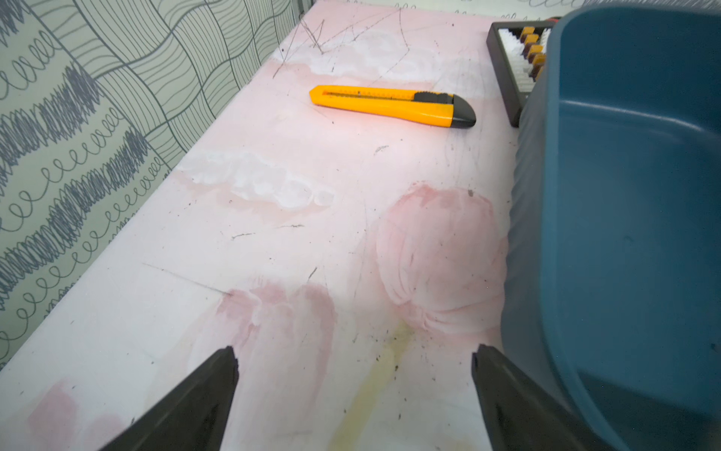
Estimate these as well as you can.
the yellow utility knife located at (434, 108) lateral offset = Right: 7 cm.
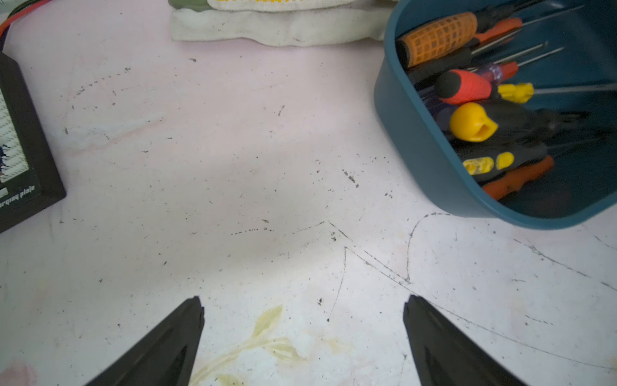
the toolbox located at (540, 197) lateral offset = Right: 17 cm.
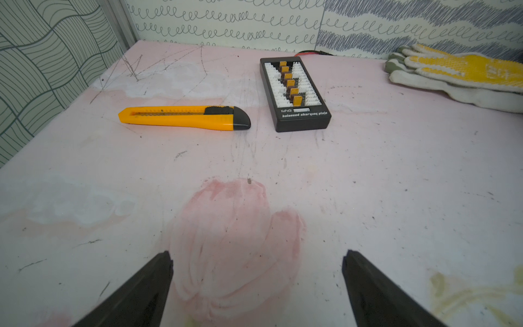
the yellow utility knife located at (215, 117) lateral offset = Left: 5 cm.
